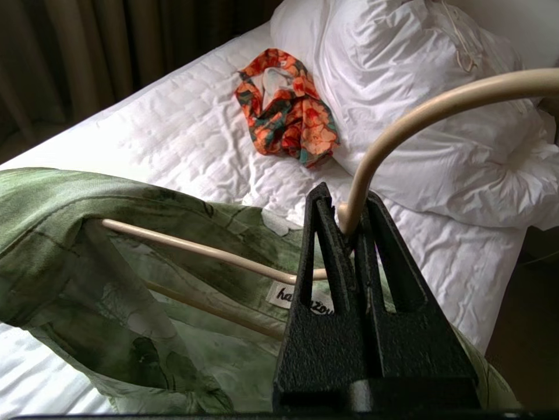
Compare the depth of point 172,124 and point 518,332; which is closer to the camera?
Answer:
point 172,124
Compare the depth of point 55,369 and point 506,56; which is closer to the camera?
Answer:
point 55,369
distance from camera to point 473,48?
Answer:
99.8 centimetres
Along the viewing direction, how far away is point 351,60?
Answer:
101.5 centimetres
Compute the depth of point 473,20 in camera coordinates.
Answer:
110.4 centimetres
